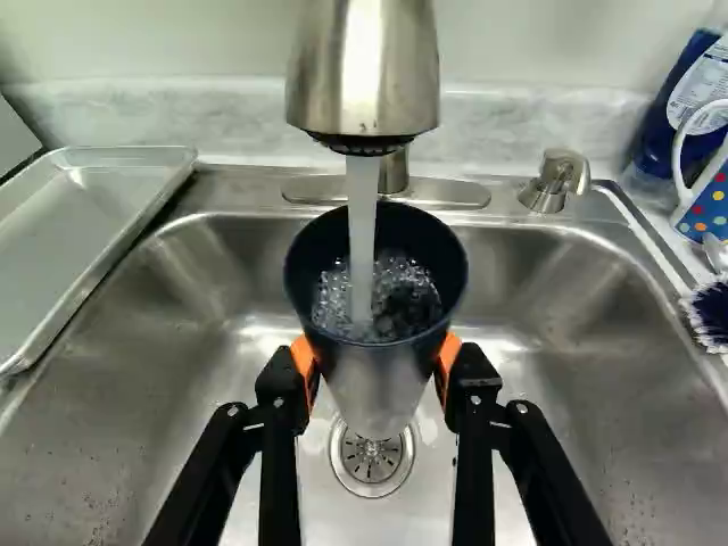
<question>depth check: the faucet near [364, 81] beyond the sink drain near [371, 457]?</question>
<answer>No</answer>
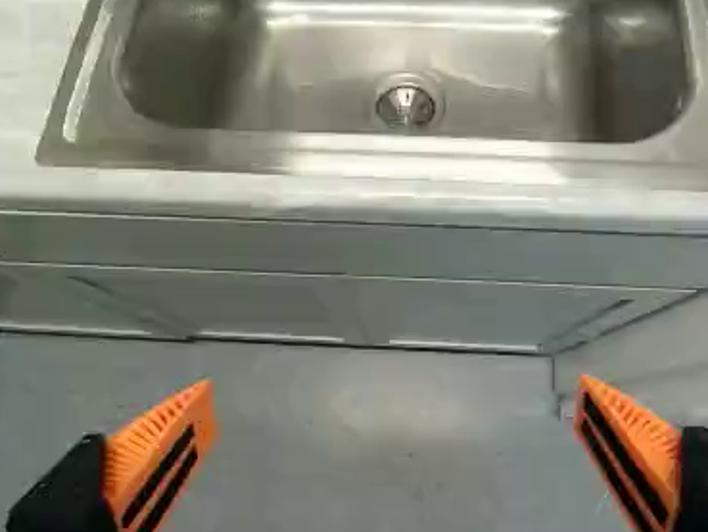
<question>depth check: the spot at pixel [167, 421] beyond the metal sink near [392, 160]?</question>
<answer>No</answer>
